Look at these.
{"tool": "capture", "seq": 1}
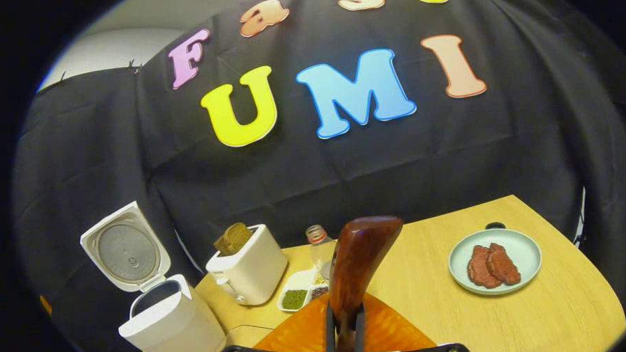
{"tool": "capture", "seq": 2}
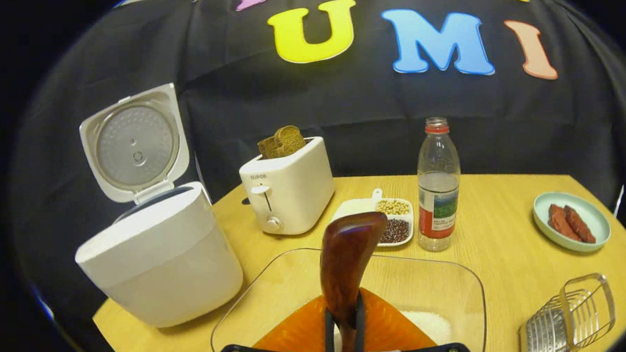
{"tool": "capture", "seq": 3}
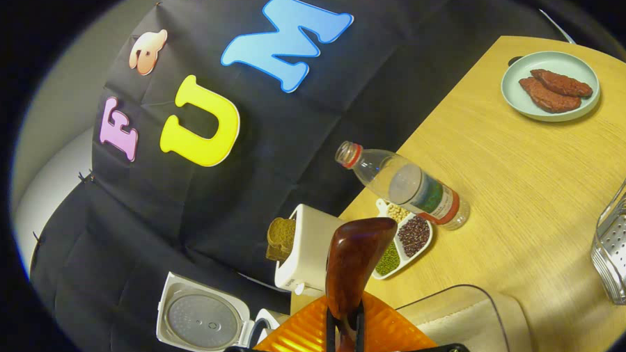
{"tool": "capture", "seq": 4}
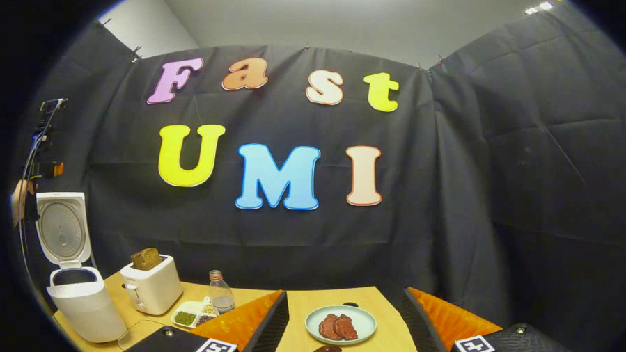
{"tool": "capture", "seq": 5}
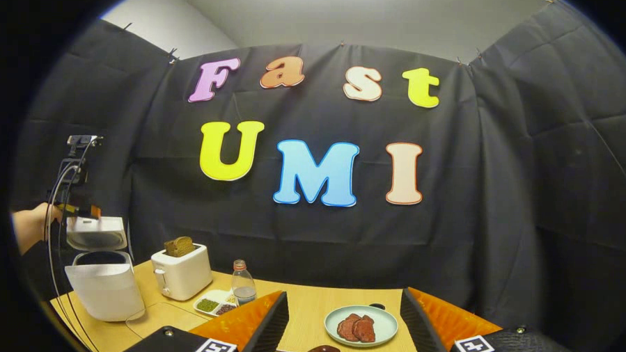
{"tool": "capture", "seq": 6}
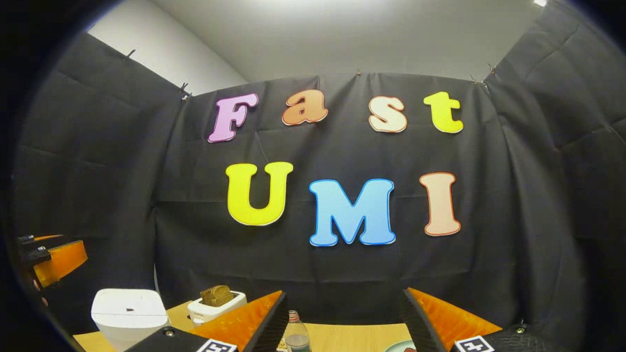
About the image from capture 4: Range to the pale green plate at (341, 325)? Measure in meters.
0.451 m

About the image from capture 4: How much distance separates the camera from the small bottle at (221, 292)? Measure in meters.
0.423 m

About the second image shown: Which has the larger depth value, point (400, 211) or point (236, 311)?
point (400, 211)

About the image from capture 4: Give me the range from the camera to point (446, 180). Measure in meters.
0.875 m

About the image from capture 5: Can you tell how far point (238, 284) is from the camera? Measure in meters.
0.461 m

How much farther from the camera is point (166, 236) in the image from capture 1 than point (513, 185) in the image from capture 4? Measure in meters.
0.446 m

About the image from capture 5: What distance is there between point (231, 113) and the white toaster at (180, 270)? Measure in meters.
0.816 m

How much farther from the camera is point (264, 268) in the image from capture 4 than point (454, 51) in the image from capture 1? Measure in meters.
0.297 m

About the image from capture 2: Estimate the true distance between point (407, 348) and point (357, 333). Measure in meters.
0.025 m

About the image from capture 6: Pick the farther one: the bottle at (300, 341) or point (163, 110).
point (163, 110)

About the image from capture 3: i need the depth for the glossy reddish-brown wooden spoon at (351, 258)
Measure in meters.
0.084 m

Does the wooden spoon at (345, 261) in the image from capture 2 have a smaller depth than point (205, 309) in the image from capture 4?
yep

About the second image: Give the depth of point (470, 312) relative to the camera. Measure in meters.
0.171 m

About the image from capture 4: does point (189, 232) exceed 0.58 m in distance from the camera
yep

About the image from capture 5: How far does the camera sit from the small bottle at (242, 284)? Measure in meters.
0.462 m

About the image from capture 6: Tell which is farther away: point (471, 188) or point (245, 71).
point (245, 71)

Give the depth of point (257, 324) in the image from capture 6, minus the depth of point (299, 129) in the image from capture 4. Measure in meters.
-0.888 m

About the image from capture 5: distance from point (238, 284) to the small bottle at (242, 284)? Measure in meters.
0.011 m

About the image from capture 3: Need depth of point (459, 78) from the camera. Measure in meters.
0.504 m

